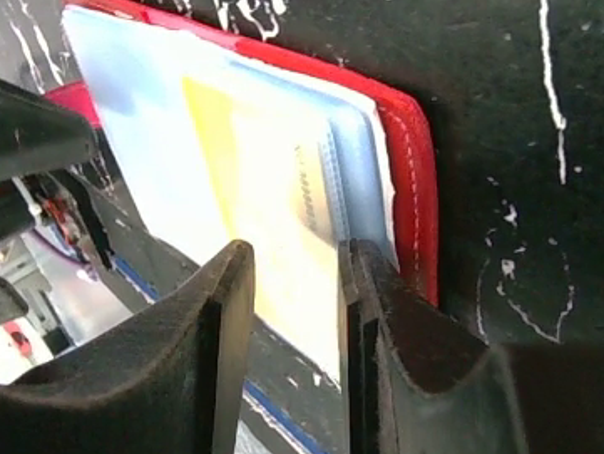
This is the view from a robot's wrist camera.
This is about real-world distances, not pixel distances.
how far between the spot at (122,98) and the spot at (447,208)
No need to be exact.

13 centimeters

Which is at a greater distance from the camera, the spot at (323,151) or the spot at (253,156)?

The spot at (253,156)

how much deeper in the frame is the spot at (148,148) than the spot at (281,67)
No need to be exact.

8 centimeters

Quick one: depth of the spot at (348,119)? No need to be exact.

13 centimeters

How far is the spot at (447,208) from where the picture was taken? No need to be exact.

13 centimeters

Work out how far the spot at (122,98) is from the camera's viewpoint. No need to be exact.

21 centimeters

